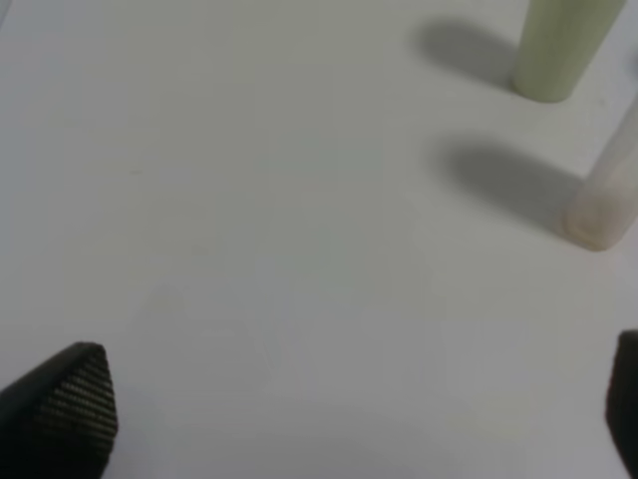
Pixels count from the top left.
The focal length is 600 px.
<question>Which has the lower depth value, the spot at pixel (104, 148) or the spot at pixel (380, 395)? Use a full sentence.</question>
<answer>Of the spot at pixel (104, 148) and the spot at pixel (380, 395), the lower depth value goes to the spot at pixel (380, 395).</answer>
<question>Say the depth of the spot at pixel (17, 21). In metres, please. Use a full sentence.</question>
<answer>Relative to the camera, the spot at pixel (17, 21) sits at a depth of 0.53m.</answer>
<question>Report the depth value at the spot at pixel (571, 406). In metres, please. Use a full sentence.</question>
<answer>From where the picture was taken, the spot at pixel (571, 406) is about 0.31m away.</answer>
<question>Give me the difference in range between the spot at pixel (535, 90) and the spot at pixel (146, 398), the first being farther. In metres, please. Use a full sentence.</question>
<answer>The front-to-back separation from the spot at pixel (146, 398) back to the spot at pixel (535, 90) is 0.16m.</answer>
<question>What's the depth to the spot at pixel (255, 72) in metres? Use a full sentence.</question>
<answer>Seen from the camera, the spot at pixel (255, 72) lies at a depth of 0.49m.</answer>
